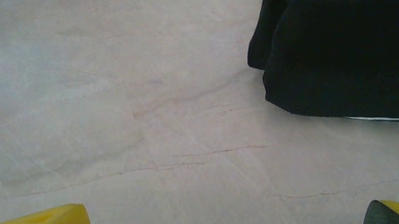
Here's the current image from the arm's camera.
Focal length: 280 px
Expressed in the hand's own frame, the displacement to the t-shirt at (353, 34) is 2.9in to the right, 1.7in up and 3.8in forward.
